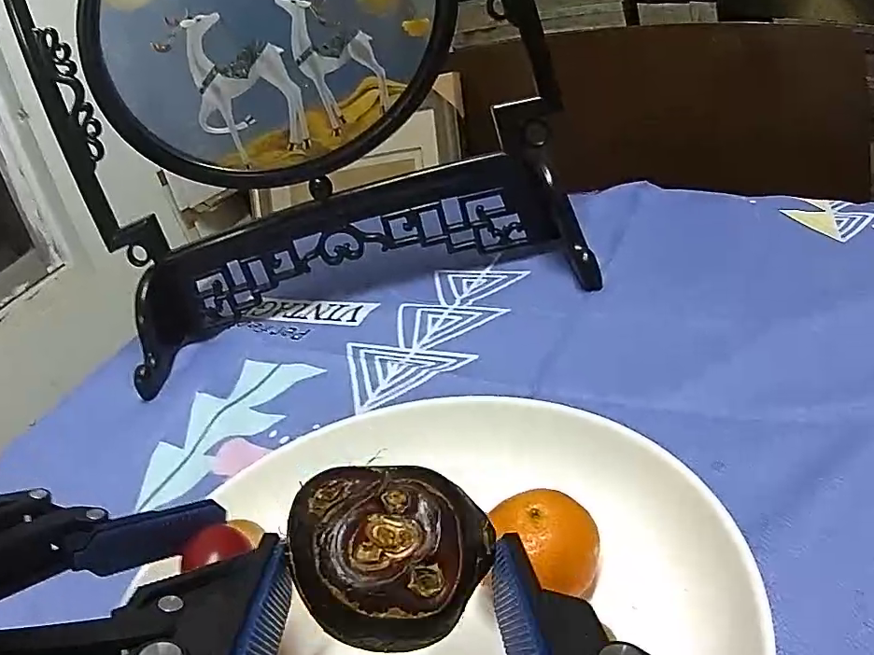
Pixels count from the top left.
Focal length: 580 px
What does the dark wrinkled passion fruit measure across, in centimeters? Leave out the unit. 4.0
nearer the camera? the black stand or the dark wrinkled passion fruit dark wrinkled passion fruit
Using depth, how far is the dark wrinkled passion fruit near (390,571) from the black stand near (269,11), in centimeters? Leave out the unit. 42.4
